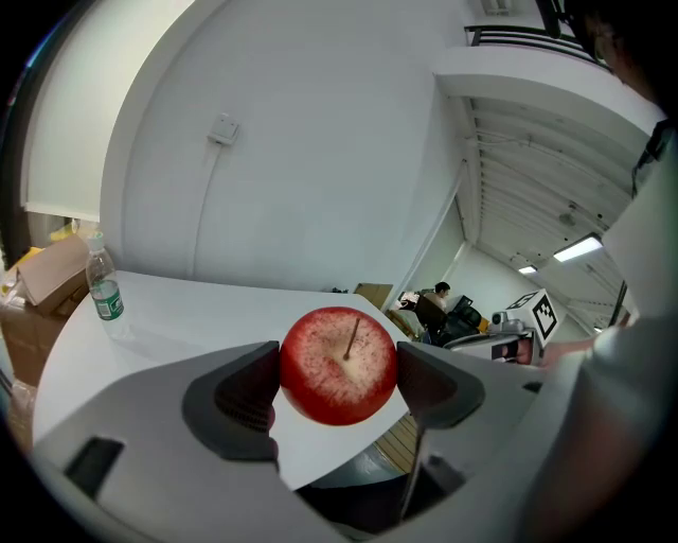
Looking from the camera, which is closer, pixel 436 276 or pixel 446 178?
pixel 446 178

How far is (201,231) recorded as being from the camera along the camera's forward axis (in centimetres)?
44.6

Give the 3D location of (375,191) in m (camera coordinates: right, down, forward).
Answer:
(0.205, -0.445, 0.842)

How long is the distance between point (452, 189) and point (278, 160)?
75.58 inches

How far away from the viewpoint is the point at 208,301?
1.291ft

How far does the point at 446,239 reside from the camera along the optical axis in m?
2.815

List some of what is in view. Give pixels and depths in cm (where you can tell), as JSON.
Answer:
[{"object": "bottle", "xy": [104, 287]}, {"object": "apple", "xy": [340, 364], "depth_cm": 7.1}]

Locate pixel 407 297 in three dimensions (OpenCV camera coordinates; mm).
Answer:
(1217, 498, 2713)

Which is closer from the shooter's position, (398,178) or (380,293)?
(398,178)

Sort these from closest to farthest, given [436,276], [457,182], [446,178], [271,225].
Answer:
[271,225]
[446,178]
[457,182]
[436,276]

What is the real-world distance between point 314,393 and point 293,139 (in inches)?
26.99

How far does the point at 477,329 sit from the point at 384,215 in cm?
192.6

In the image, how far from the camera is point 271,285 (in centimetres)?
74.0

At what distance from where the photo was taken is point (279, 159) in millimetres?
485

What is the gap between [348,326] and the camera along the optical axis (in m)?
0.084

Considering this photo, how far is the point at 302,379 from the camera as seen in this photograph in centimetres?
6.7

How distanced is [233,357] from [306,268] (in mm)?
784

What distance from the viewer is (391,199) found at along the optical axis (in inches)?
37.98
